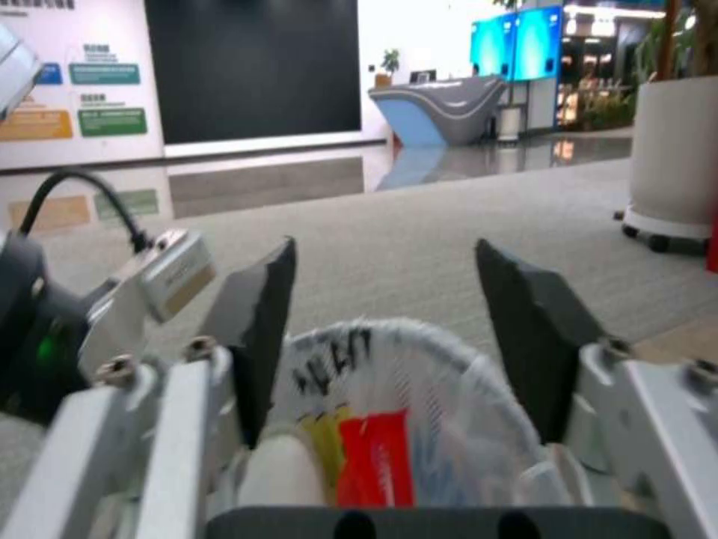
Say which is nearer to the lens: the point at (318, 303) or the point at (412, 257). the point at (318, 303)
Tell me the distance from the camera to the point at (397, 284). 1.26 metres
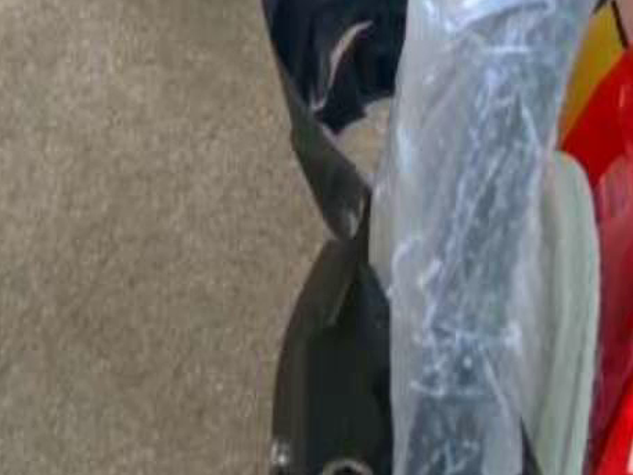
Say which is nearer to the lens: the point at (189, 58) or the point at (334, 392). the point at (334, 392)
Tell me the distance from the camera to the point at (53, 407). 0.34 metres
